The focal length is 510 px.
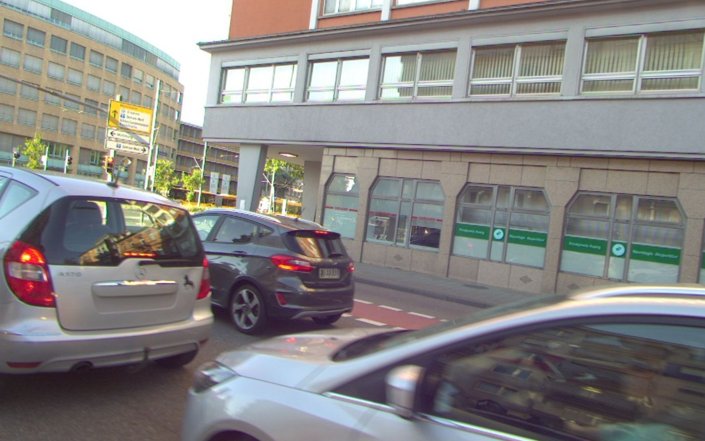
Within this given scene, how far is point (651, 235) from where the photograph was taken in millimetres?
13496

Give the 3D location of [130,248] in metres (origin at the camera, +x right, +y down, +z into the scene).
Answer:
(-1.65, 0.20, 3.93)

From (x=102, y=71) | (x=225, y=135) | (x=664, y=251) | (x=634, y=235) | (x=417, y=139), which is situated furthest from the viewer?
(x=102, y=71)

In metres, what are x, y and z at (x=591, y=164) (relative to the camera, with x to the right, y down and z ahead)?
(6.67, -1.51, 13.93)

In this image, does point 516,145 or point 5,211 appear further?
point 516,145

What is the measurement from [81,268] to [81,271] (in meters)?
0.06

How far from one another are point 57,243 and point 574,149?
1335 centimetres

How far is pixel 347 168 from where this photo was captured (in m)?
19.0

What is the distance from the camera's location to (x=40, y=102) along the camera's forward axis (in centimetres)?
7393

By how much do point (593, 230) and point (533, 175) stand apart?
231cm

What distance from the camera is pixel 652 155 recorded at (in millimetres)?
12811

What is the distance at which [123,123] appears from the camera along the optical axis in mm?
27691

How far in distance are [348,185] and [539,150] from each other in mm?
7123

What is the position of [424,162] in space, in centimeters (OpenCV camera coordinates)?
(243, -187, 1706)

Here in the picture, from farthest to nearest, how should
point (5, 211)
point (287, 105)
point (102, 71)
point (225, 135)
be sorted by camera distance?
point (102, 71) > point (225, 135) > point (287, 105) > point (5, 211)

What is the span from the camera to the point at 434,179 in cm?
1683

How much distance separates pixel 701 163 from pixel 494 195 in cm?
549

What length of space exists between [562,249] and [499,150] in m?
3.36

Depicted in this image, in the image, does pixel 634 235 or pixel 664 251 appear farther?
pixel 634 235

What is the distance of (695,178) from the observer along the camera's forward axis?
491 inches

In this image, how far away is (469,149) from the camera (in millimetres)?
15812

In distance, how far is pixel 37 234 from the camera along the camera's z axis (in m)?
3.54
